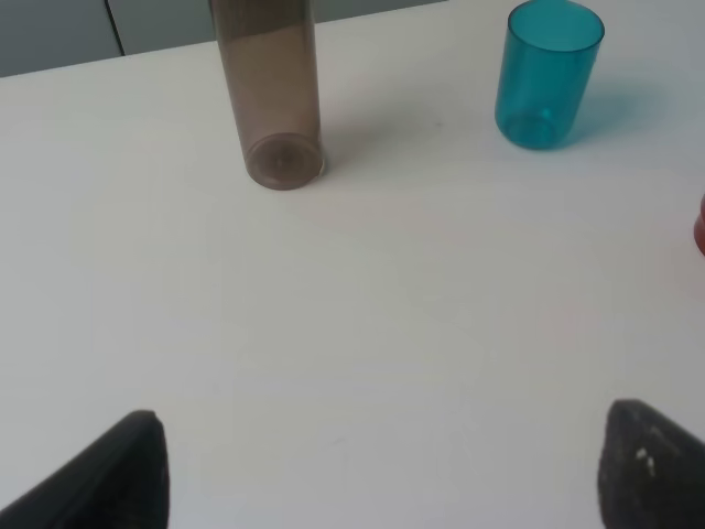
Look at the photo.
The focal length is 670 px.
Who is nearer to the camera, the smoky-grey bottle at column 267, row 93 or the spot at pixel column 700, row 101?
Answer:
Weighing the smoky-grey bottle at column 267, row 93 against the spot at pixel column 700, row 101 for camera distance, the nearer is the smoky-grey bottle at column 267, row 93.
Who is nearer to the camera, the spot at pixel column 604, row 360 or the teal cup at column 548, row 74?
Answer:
Weighing the spot at pixel column 604, row 360 against the teal cup at column 548, row 74 for camera distance, the nearer is the spot at pixel column 604, row 360.
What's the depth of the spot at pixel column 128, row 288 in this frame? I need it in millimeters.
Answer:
The depth of the spot at pixel column 128, row 288 is 453 millimeters.
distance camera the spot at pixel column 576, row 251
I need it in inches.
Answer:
The spot at pixel column 576, row 251 has a depth from the camera of 18.8 inches.
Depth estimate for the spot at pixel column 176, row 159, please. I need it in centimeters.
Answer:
The spot at pixel column 176, row 159 is at a depth of 53.4 centimeters.
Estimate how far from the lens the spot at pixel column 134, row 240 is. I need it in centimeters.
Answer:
Along the camera's viewing axis, the spot at pixel column 134, row 240 is 47.9 centimeters out.
